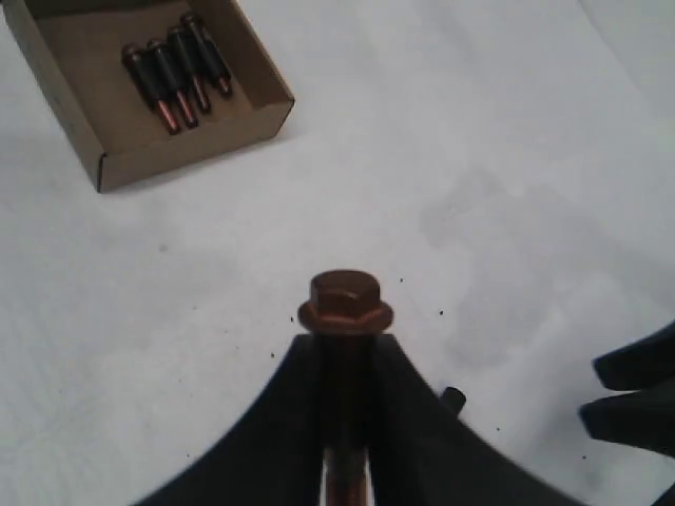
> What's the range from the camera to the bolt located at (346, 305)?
104mm
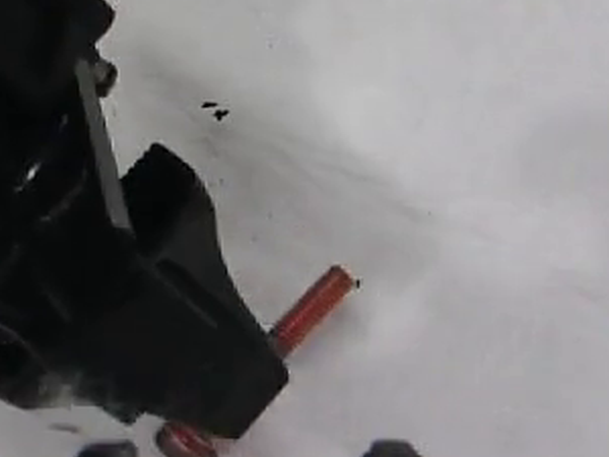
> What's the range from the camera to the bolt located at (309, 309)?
297mm
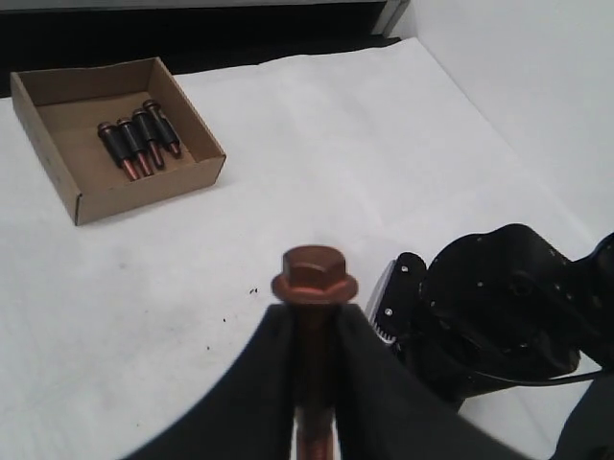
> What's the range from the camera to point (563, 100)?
736mm
